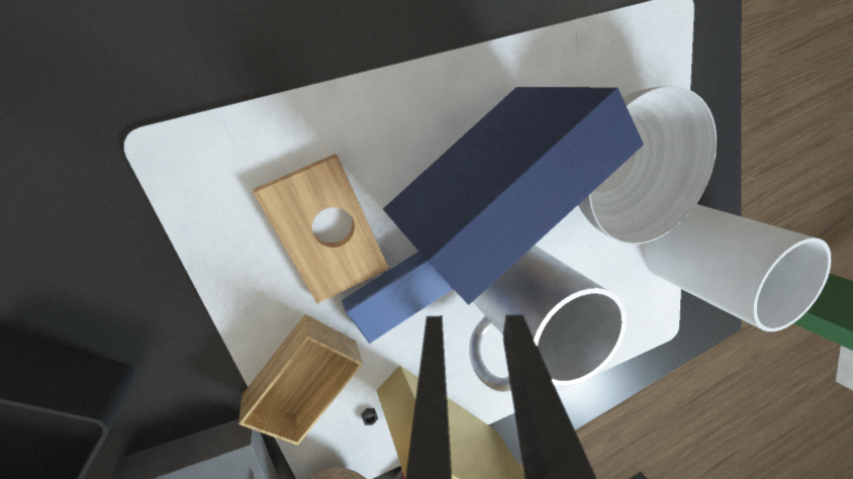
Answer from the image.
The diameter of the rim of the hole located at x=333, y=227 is 29 millimeters.
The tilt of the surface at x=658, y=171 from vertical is 44 deg.
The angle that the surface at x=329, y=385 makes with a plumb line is 0 deg.
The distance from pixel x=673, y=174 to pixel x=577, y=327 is 161 millimeters.
